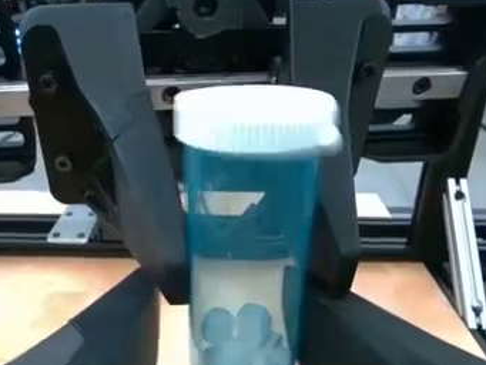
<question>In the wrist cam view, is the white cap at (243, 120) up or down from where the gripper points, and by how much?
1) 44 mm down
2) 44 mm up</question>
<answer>2</answer>
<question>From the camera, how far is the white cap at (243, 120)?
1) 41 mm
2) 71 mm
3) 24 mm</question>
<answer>2</answer>
